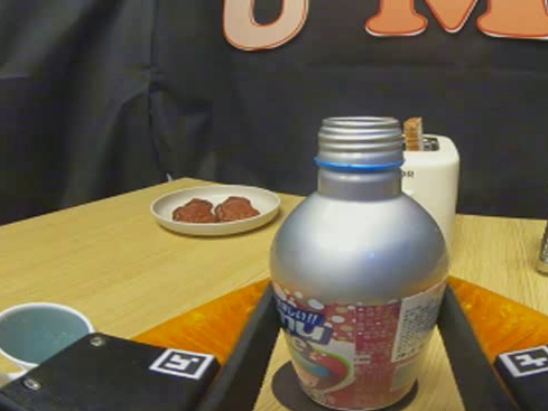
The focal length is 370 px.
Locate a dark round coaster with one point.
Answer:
(314, 405)

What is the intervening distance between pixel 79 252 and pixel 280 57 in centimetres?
65.9

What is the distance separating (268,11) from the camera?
790 millimetres

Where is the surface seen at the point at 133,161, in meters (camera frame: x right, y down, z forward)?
(-0.422, -0.134, 1.033)

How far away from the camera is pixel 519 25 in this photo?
476 mm

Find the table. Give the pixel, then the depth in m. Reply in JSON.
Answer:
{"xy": [92, 260], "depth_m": 0.484}

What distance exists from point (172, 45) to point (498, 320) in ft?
3.71

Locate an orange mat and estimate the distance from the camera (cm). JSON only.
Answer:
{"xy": [518, 321], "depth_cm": 9.5}

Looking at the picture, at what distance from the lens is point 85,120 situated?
0.92 m

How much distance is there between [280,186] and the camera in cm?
94.9

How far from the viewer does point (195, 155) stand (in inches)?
42.02

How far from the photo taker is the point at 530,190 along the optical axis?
0.58 m

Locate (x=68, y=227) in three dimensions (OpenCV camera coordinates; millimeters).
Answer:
(-378, 59, 596)

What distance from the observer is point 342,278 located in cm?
10.7

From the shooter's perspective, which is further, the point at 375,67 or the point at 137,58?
the point at 137,58

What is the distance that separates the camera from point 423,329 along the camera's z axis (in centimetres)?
11.9

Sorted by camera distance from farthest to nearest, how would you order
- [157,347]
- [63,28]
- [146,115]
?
[146,115], [63,28], [157,347]

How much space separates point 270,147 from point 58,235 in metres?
0.57

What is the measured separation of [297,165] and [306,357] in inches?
30.79

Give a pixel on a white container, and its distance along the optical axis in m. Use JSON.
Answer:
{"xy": [435, 184], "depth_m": 0.382}

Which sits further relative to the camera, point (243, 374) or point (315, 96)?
point (315, 96)

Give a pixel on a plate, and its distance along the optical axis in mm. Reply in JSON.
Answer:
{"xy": [215, 231], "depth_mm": 579}
